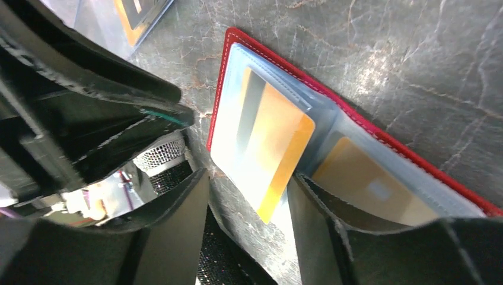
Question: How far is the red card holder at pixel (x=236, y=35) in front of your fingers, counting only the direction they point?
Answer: 6.4 centimeters along the approach axis.

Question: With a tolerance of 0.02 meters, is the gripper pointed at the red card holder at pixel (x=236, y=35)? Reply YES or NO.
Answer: NO

